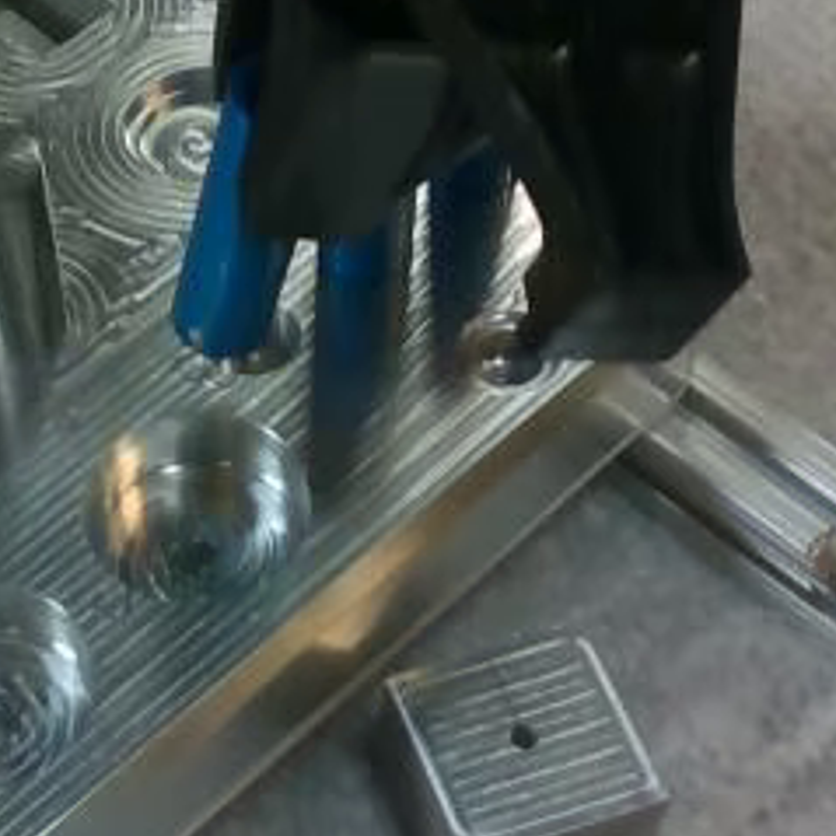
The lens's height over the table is 14.6 inches.
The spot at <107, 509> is 2.2 inches above the table.
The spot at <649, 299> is 7.0 inches above the table.
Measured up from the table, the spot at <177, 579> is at 2.2 inches.
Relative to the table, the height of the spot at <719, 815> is 0.0 inches.
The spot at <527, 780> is 1.1 inches above the table.
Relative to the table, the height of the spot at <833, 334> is 0.0 inches.
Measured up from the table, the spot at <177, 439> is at 2.2 inches.
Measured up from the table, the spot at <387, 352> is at 2.3 inches.
